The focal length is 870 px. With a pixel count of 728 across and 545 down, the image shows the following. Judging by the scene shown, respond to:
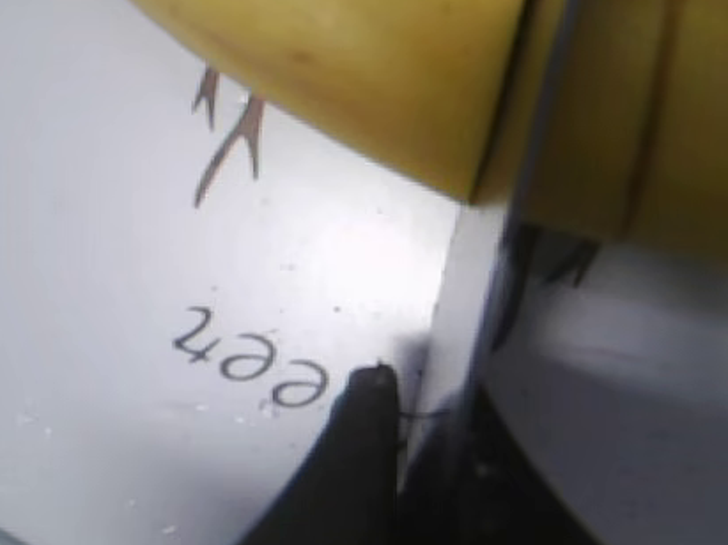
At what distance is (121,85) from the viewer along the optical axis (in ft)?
0.447

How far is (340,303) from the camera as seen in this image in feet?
0.434

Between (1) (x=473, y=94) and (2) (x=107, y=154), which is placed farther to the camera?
(2) (x=107, y=154)

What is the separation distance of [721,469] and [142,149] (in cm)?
9.7

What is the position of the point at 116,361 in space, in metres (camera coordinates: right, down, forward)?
(-0.039, 0.014, 0.141)

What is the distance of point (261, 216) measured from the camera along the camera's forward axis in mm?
134

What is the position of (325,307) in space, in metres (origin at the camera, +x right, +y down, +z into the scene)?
(-0.006, 0.005, 0.133)

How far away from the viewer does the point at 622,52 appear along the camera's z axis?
0.324 ft

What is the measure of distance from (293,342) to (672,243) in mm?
58

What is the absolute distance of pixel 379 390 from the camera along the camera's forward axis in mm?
116

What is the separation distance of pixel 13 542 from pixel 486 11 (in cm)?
11.2

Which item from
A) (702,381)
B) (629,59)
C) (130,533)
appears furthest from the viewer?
(130,533)

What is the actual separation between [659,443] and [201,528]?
7.1 cm

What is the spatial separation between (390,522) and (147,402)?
0.197ft

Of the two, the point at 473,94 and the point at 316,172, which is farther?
the point at 316,172

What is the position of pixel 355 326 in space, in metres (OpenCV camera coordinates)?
(-0.001, 0.008, 0.132)

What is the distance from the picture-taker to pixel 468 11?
4.01 inches

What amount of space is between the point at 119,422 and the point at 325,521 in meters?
0.067

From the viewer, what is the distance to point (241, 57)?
0.362ft

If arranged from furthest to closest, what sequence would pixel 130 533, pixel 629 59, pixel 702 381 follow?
pixel 130 533 → pixel 702 381 → pixel 629 59

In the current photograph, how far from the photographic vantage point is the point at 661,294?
0.397 ft

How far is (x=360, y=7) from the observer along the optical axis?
103 millimetres
